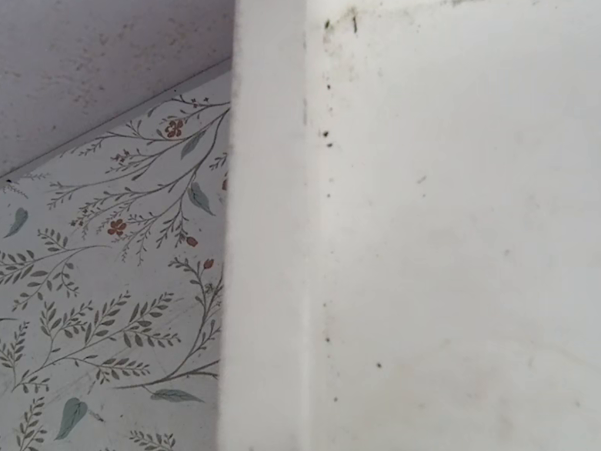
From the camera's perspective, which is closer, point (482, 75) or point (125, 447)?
point (482, 75)

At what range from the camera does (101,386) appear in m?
0.372

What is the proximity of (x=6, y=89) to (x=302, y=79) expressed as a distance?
41.2cm

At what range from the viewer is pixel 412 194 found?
11.8cm

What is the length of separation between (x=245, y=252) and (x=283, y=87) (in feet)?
0.094

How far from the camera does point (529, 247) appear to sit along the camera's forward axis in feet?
0.360

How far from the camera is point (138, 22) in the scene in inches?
16.77

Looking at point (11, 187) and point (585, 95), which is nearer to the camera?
point (585, 95)

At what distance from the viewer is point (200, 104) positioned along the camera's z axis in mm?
451

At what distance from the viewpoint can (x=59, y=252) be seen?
0.425m

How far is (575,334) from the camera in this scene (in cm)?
10.1

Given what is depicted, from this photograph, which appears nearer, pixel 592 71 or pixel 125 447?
pixel 592 71

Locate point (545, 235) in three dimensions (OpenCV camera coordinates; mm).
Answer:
(51, 3, 110)

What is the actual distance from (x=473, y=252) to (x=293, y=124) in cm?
4.9

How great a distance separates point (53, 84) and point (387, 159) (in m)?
0.395

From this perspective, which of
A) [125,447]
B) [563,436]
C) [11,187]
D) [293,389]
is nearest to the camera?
[293,389]

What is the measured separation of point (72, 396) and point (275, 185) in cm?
35.8

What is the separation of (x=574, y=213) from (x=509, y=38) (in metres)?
0.044

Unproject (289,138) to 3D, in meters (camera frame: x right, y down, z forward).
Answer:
(-0.002, -0.013, 0.087)

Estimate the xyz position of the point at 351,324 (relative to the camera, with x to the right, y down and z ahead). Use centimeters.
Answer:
(1.1, 2.0, 10.8)

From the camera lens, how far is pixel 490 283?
10.8cm

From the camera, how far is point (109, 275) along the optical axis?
40.8 centimetres

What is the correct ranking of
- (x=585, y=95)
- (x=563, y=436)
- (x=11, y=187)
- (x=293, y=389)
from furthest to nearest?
(x=11, y=187)
(x=585, y=95)
(x=563, y=436)
(x=293, y=389)
